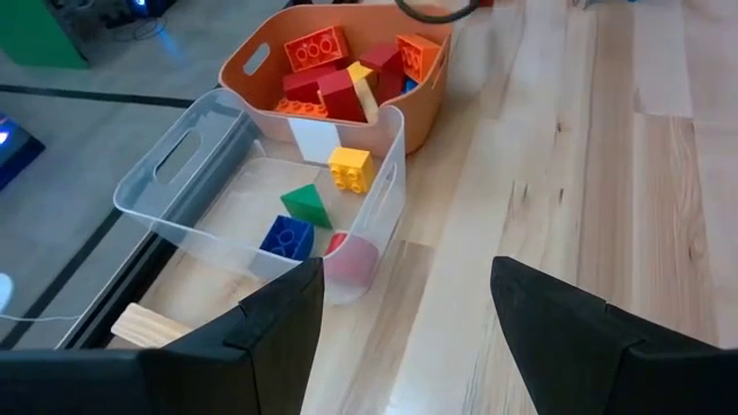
<question>I want to know how far point 36,319 is from the camera. Reply in plain English.</question>
<answer>The distance between the lens and point 36,319 is 1.43 m.</answer>
<question>Tell me the distance between the camera and point 99,189. Reply in plain English.</question>
<answer>Point 99,189 sits 1.82 m from the camera.</answer>
<question>Tell me the depth offset from point 620,143 to point 153,59. Reply in plain English.</question>
<answer>Point 153,59 is farther from the camera than point 620,143 by 2.24 m.</answer>
<question>Point 373,97 vs point 356,331: is the first one nearer the camera? Yes or no?</question>
<answer>no</answer>
<question>Let me know the depth of point 121,100. Reply in plain English.</question>
<answer>Point 121,100 has a depth from the camera of 2.29 m.</answer>
<question>Tell me the distance between point 121,100 and point 36,319. Reply in plain English.</question>
<answer>The segment joining point 121,100 and point 36,319 has a length of 1.42 m.</answer>
<question>Checking: how far is point 153,59 from point 99,189? Reply in plain English.</question>
<answer>The vector from point 153,59 to point 99,189 has a length of 1.20 m.</answer>
<question>how far apart point 373,97 and point 356,331
Reply in plain English.</question>
<answer>Point 356,331 lies at a distance from point 373,97 of about 0.21 m.</answer>
